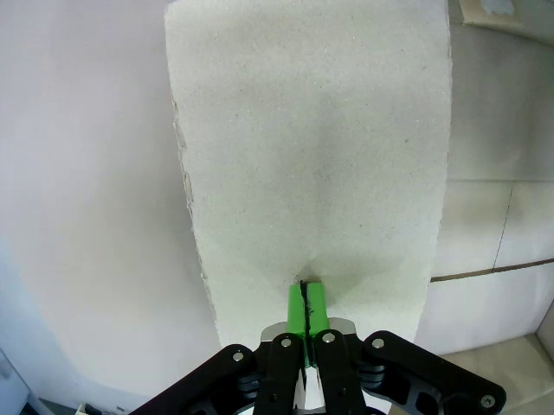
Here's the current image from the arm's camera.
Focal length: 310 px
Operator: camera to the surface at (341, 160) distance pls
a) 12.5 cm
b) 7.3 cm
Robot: a
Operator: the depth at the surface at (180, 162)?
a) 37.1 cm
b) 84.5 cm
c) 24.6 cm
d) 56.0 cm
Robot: c
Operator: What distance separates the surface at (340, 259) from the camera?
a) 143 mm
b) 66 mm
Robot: a
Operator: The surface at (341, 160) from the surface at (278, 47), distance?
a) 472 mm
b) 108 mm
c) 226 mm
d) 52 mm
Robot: d
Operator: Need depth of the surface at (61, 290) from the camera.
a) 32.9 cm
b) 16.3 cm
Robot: a
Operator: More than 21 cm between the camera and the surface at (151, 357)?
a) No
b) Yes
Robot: b
